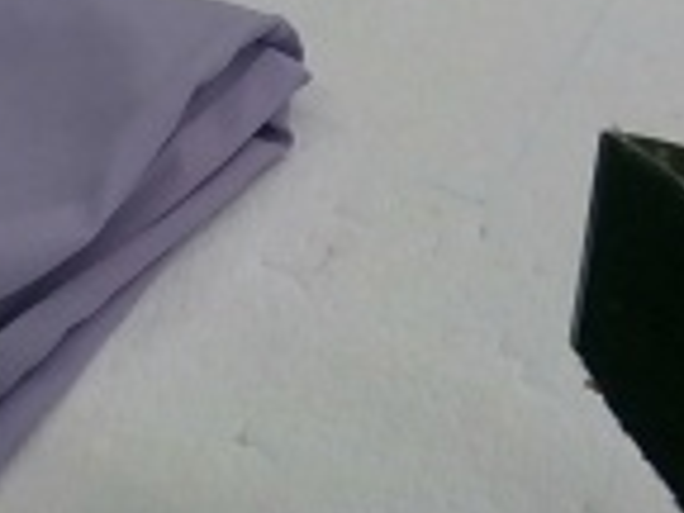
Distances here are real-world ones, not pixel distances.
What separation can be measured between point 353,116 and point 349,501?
0.093 m

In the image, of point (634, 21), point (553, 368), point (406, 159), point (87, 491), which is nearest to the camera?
point (87, 491)

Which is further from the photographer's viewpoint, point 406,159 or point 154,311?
point 406,159

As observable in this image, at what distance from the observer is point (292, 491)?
0.160m

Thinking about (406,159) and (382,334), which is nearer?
(382,334)

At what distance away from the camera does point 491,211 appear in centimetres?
20.5

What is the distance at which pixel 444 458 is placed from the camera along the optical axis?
16.6cm

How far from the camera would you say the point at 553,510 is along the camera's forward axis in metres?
0.160

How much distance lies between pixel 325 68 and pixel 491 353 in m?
0.086

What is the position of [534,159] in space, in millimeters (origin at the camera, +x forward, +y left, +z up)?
(217, -38, 20)

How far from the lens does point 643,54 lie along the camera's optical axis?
24.3cm

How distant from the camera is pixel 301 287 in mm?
189

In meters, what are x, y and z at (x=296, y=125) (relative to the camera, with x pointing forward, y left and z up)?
(0.221, 0.010, 0.028)

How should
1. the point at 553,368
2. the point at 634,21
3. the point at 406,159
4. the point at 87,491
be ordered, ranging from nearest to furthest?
1. the point at 87,491
2. the point at 553,368
3. the point at 406,159
4. the point at 634,21

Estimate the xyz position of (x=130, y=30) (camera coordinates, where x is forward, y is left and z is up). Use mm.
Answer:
(199, 42, 44)

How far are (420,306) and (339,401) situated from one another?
0.084 ft

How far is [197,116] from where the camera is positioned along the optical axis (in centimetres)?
19.9

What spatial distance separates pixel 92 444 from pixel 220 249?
0.157ft

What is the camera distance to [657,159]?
102mm

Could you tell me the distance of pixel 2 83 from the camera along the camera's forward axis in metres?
0.201
